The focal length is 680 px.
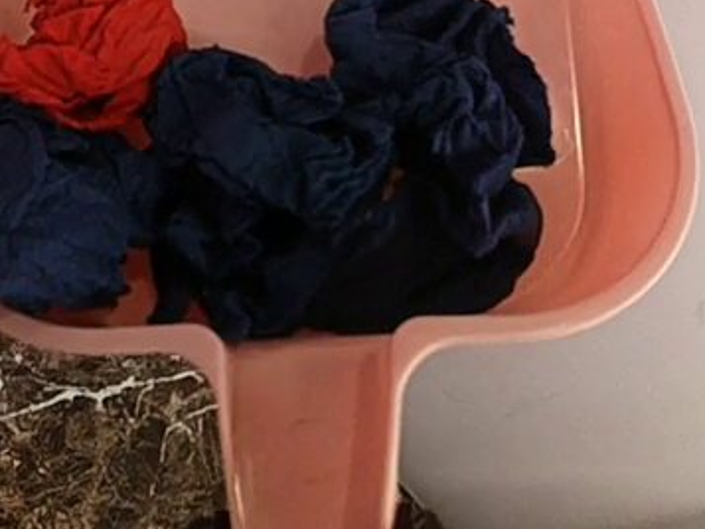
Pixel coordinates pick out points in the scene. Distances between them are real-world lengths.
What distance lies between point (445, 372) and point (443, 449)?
10.6cm

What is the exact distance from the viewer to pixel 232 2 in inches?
5.53

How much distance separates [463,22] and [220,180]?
2.29 inches

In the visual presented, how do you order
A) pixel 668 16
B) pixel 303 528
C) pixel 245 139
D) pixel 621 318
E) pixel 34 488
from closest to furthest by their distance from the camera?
pixel 303 528
pixel 245 139
pixel 34 488
pixel 668 16
pixel 621 318

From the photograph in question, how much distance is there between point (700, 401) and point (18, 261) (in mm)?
774

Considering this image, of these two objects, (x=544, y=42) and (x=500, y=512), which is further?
(x=500, y=512)

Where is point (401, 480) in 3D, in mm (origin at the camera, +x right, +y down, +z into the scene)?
(68, 289, 877)

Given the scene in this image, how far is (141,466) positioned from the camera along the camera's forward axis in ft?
1.814

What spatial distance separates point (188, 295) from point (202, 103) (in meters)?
0.034

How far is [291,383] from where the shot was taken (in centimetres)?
9.8

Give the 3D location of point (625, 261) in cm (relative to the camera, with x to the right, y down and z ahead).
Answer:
(4.5, 0.0, 10.6)

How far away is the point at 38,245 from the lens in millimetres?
101

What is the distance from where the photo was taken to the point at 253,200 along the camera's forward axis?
113 millimetres

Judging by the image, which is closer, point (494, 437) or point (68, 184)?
point (68, 184)

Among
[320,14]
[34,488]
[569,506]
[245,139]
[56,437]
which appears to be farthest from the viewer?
[569,506]

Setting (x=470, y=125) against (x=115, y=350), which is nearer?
(x=115, y=350)

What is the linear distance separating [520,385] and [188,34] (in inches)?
28.28

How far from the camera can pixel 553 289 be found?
0.413 ft

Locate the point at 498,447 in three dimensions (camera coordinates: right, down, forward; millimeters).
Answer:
(182, 228, 815)

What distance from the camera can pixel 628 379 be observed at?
73.5 cm

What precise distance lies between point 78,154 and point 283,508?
0.070 m

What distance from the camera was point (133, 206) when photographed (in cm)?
11.4

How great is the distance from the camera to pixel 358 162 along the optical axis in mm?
114
